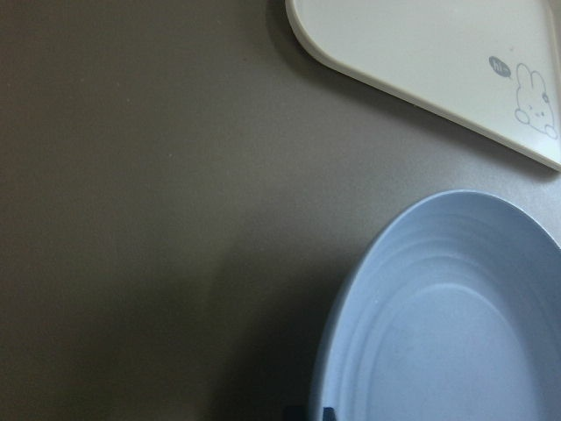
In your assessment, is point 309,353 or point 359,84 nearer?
point 309,353

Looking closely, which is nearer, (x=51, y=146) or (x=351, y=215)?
(x=51, y=146)

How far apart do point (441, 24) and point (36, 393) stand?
1.083ft

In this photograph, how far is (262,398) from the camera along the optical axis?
175 mm

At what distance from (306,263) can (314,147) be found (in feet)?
0.21

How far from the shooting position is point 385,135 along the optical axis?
248mm

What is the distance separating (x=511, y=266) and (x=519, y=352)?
0.168 ft

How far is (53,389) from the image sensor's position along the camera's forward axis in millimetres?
140

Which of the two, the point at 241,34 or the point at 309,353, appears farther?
the point at 241,34

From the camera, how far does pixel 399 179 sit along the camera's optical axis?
0.805 feet

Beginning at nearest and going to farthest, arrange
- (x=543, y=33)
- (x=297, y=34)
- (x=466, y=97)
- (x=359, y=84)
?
(x=297, y=34), (x=359, y=84), (x=466, y=97), (x=543, y=33)

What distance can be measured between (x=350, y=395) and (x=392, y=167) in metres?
0.13

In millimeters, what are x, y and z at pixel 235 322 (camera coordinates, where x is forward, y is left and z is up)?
(177, 20, -47)

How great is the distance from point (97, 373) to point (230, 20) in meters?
0.18

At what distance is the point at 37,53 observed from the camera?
163 mm

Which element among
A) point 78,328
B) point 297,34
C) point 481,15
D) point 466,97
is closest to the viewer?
point 78,328

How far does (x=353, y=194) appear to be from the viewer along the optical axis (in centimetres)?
22.5

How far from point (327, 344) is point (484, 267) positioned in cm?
12.8

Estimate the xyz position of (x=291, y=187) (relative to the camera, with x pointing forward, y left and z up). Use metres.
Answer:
(0.207, -0.005, 0.013)

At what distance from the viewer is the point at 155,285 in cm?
16.4

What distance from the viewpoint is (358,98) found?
0.801 feet

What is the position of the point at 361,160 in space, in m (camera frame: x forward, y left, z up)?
(0.234, -0.046, 0.030)

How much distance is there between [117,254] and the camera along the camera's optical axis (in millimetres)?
160
